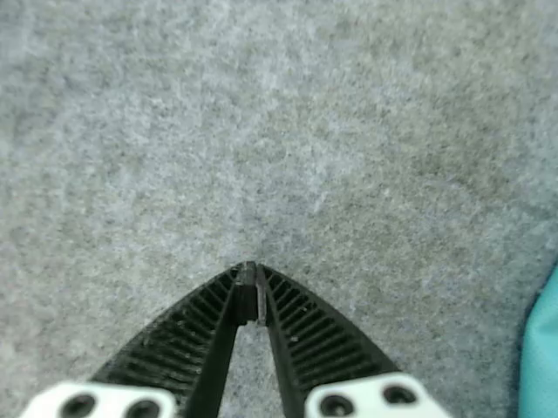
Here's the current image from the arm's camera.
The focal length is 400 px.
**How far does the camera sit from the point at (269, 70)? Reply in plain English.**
Roughly 120 mm from the viewpoint.

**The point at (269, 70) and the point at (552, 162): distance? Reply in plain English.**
Roughly 95 mm.

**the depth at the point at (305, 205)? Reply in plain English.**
It's about 125 mm away.

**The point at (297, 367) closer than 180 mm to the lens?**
yes

